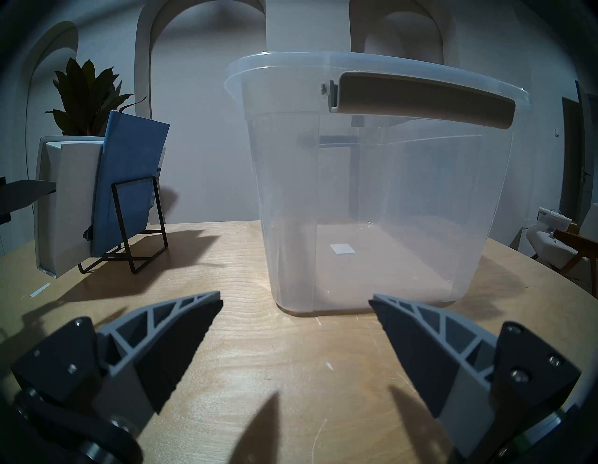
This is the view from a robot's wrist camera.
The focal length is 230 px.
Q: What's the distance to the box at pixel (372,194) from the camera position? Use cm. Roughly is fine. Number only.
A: 18
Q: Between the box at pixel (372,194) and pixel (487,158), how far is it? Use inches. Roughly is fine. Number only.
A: 4
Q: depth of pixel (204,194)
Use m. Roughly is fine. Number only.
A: 1.55
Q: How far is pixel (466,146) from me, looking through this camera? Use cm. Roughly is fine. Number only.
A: 17
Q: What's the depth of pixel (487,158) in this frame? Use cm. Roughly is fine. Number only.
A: 17
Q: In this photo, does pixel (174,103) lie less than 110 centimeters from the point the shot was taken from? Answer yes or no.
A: No.
